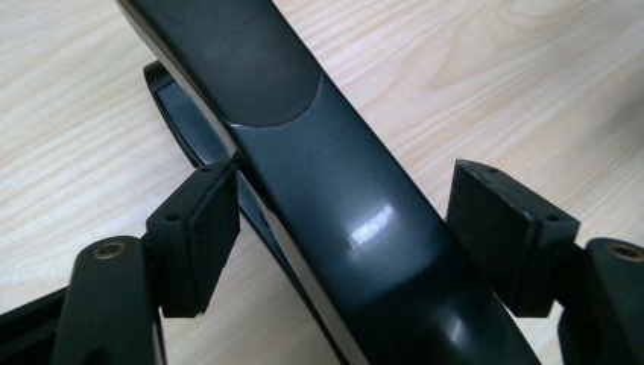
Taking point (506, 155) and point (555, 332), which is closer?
point (555, 332)

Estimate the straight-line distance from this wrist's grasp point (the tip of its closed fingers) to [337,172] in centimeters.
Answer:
3.2

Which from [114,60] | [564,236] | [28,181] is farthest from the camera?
[114,60]

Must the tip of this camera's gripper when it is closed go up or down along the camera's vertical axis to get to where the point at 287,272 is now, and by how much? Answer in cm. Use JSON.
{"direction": "down", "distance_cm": 3.8}

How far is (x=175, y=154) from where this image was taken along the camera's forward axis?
0.162 meters

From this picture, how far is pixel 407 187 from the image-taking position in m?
0.083

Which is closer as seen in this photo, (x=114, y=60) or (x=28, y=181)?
(x=28, y=181)

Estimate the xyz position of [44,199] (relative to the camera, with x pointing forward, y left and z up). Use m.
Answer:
(0.149, 0.127, -0.008)

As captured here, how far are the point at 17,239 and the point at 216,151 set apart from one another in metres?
0.094

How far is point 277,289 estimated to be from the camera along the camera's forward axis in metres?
0.147

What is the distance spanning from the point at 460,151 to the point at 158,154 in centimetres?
15.7

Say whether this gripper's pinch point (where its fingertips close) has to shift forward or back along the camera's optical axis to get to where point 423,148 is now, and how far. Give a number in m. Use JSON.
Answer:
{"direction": "forward", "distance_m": 0.065}

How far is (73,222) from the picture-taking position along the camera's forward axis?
0.484 feet

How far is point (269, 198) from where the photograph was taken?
0.080 meters

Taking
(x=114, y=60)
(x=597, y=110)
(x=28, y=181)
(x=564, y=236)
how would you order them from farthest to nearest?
(x=597, y=110)
(x=114, y=60)
(x=28, y=181)
(x=564, y=236)

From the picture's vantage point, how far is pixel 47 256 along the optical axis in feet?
0.466

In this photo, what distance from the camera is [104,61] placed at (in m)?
0.174

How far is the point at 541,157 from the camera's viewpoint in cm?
18.3

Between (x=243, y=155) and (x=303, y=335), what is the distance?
9.6 centimetres

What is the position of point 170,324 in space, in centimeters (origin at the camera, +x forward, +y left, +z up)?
(13.9, 6.4, -6.0)

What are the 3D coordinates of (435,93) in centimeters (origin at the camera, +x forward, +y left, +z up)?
(18.9, -6.5, 5.1)

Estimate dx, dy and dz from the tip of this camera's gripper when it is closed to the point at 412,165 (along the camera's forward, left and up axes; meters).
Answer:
(0.062, -0.038, 0.011)

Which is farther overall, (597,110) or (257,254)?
(597,110)

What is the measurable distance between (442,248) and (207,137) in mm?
114

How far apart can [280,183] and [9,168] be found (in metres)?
0.154

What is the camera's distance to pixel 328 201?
79mm
